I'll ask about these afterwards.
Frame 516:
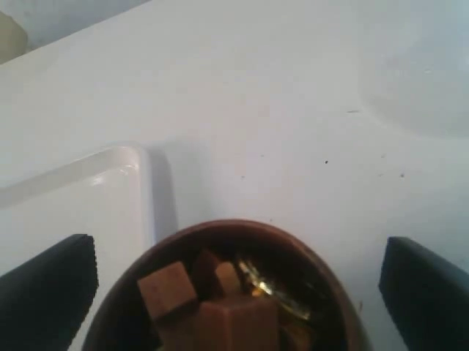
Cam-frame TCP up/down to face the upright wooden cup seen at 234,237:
up
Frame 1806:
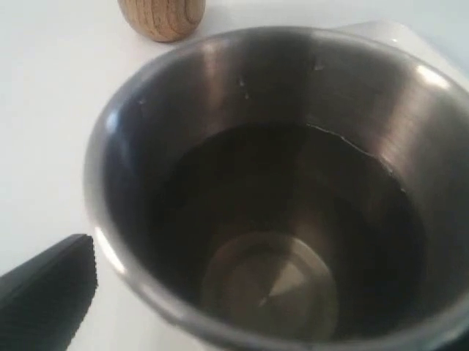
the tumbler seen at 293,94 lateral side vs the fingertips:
right
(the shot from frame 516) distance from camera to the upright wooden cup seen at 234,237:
10 cm
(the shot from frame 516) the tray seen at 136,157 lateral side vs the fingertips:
left
